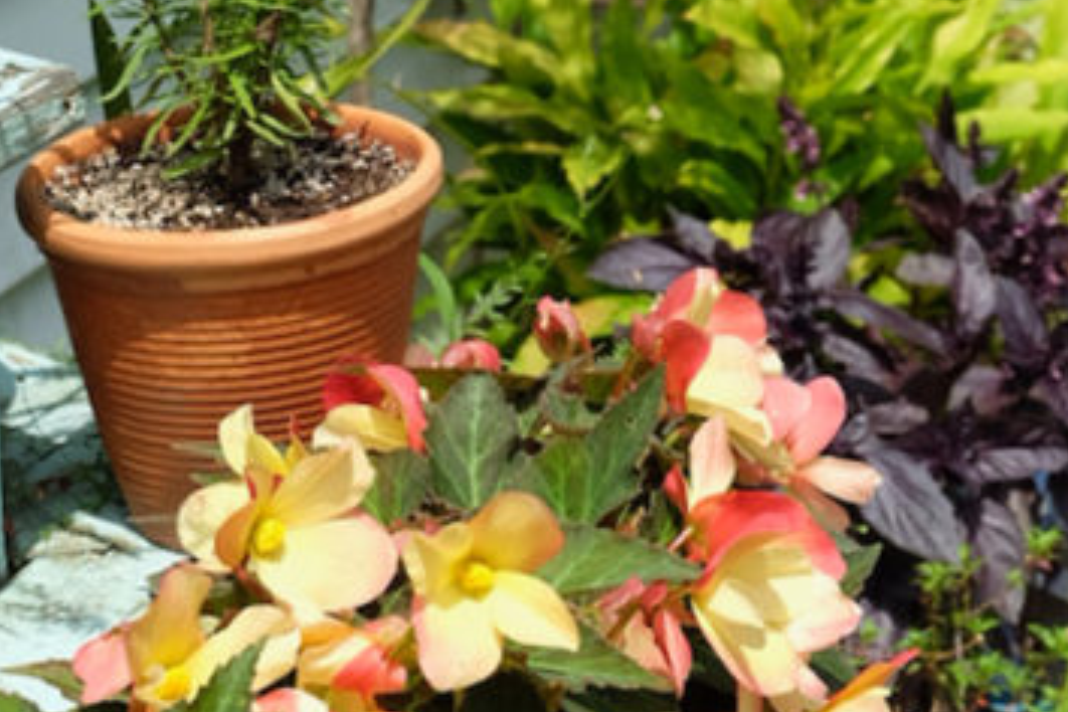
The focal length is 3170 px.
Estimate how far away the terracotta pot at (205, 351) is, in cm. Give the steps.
Edge pixels: (148, 118), (148, 537)
Real size ≈ 28.8 cm
Size in the image = 537 − 118 = 419 px
Distance = focal length × real size ÷ size in the image = 3170 × 28.8 ÷ 419 = 217.9 cm
